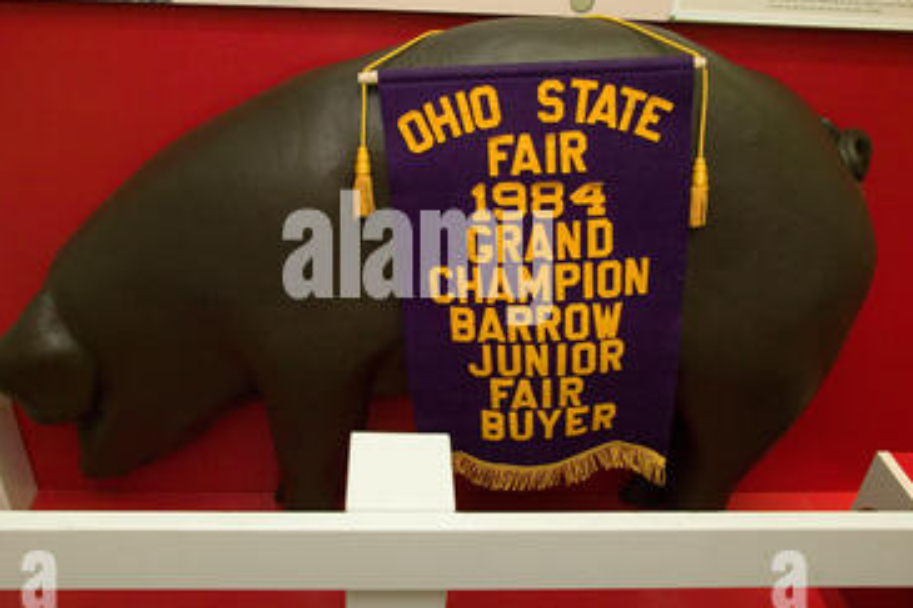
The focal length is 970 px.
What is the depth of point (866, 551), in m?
0.93
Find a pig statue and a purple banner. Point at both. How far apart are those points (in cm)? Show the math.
Pig statue: pixel (321, 364), depth ~ 130.9 cm
Purple banner: pixel (544, 258), depth ~ 124.7 cm
Offset across the image ~ 32.3 cm
Depth offset = 130.9 - 124.7 = 6.2 cm
Total distance = sqrt(offset across the image**2 + depth offset**2) = sqrt(32.3**2 + 6.2**2) = 32.9 cm
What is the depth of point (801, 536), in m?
0.92
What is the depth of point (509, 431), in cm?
134.8
